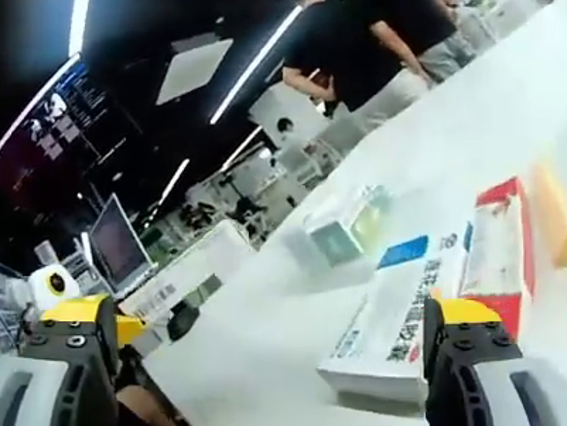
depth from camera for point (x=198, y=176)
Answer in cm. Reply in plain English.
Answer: The depth is 455.9 cm.
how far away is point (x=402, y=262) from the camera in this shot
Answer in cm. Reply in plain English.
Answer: About 21.9 cm from the camera.
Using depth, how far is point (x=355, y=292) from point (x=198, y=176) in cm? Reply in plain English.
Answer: It's about 453.6 cm.
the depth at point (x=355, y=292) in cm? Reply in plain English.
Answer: Point (x=355, y=292) sits about 29.5 cm away.
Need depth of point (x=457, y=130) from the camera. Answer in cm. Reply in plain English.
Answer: About 44.9 cm.
